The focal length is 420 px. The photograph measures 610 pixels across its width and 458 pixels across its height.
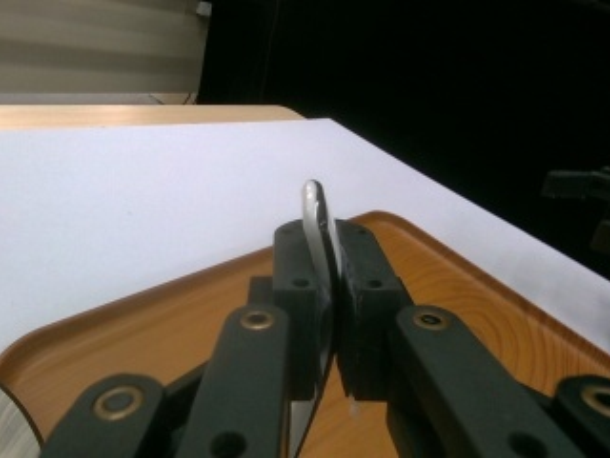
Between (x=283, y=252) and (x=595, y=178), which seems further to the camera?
(x=595, y=178)

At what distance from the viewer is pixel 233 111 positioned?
24.84 inches

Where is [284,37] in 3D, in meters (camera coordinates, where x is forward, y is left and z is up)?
(1.395, 0.069, 0.649)

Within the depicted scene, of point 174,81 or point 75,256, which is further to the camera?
point 174,81

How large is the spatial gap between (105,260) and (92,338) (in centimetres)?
6.6

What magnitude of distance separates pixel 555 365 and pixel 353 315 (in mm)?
330

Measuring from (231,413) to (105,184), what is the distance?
321mm

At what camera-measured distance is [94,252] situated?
26.1 cm

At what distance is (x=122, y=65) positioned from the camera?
1444 millimetres

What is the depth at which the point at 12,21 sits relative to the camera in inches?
44.96

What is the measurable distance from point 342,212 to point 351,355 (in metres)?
0.351

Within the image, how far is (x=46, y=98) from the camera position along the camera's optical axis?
4.279ft

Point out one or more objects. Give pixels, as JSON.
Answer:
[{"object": "spoon handle", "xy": [315, 205]}]

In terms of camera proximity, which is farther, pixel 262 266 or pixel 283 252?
pixel 262 266

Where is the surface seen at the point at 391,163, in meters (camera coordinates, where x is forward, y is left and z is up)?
(0.612, -0.125, 0.096)

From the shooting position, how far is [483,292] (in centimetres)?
39.1

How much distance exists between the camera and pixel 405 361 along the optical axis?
0.069 meters

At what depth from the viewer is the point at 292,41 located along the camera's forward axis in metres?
1.376
